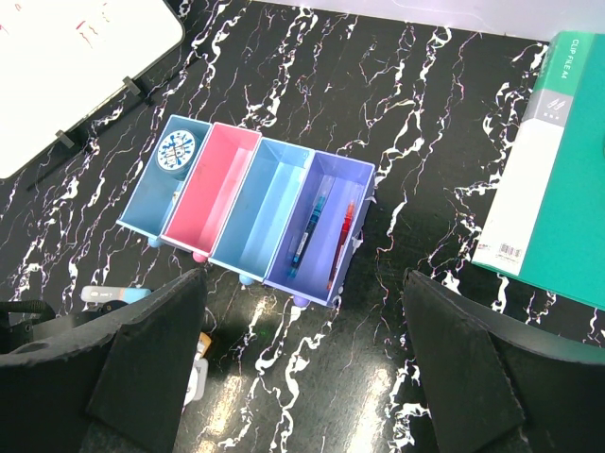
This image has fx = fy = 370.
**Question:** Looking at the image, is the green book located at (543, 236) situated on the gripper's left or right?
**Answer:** right

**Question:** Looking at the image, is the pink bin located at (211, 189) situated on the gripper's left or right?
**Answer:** left

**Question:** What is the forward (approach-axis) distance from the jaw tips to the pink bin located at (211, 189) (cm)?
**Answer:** 29.8 cm

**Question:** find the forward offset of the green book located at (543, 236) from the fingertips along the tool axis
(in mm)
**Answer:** 180 mm

